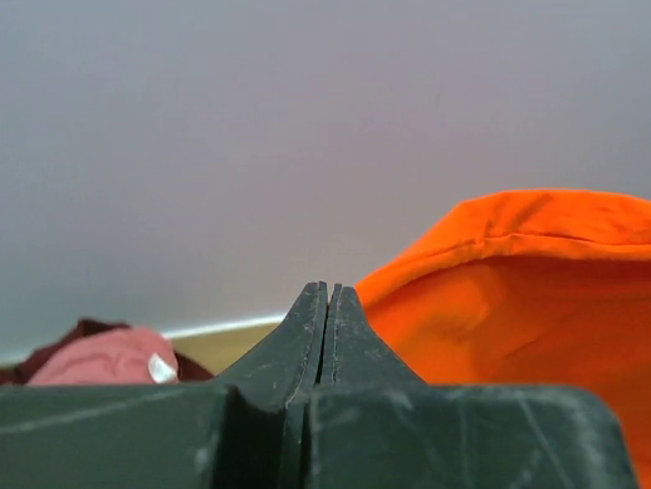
[INFO] spatial distance the dark maroon t-shirt located at x=44, y=360 to the spot at pixel x=337, y=366 (m): 0.575
[INFO] the dark maroon t-shirt located at x=44, y=360 depth from viewpoint (m): 0.556
[INFO] the spot at pixel x=160, y=240 vs the spot at pixel x=164, y=147 farther: spot at pixel x=160, y=240
[INFO] the spot at pixel x=160, y=240–the spot at pixel x=381, y=172 distance (m): 0.282
[INFO] depth of the spot at pixel x=381, y=172 (m): 0.598
[INFO] the spot at pixel x=99, y=371 depth from viewpoint (m): 0.534
[INFO] Euclidean distance the spot at pixel x=363, y=196 to the spot at pixel x=322, y=40 (m): 0.203
